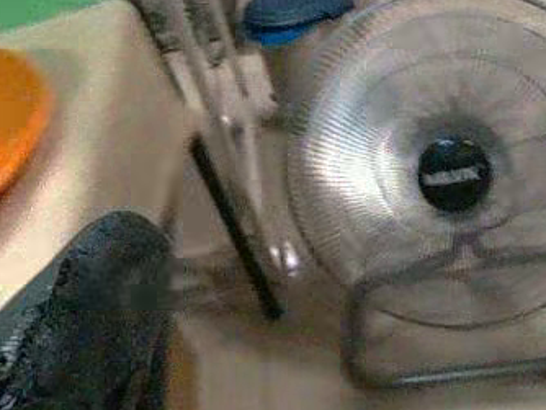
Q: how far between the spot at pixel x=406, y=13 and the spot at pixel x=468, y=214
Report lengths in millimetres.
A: ~251 millimetres
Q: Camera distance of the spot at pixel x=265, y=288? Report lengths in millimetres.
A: ~1035 millimetres
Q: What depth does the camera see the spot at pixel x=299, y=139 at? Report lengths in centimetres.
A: ~85.0 centimetres
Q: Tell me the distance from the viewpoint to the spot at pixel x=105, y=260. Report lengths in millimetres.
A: ~84 millimetres
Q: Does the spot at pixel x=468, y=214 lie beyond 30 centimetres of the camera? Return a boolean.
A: True
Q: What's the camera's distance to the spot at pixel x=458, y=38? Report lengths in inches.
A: ~29.7 inches
